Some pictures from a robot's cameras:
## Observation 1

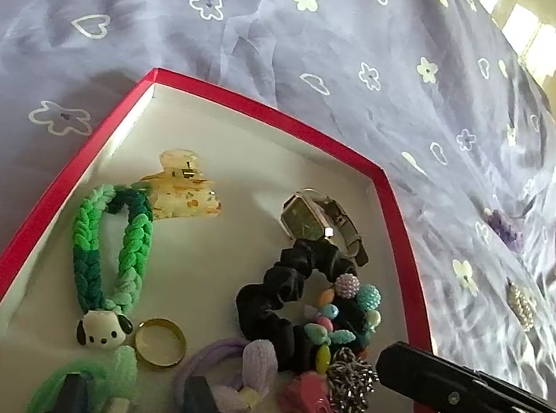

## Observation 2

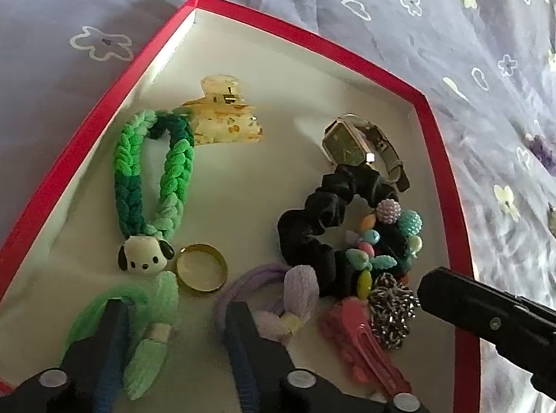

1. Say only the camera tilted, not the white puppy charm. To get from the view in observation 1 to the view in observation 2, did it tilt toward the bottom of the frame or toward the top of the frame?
toward the bottom of the frame
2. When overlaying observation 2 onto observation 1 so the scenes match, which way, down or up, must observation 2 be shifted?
down
